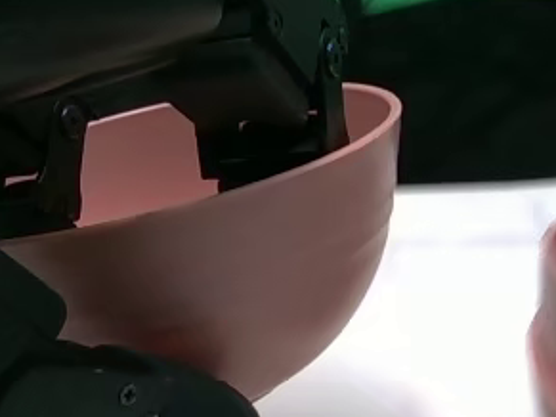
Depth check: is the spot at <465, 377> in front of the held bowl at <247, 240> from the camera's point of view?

no

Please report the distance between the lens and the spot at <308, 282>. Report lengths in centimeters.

Close to 13.7 cm.

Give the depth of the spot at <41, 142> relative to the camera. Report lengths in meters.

0.139 m from the camera.

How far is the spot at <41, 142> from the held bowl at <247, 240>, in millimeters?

Somewhere around 45 mm.

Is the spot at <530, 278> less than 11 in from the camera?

no

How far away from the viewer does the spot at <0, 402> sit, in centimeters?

Approximately 8.8 cm.

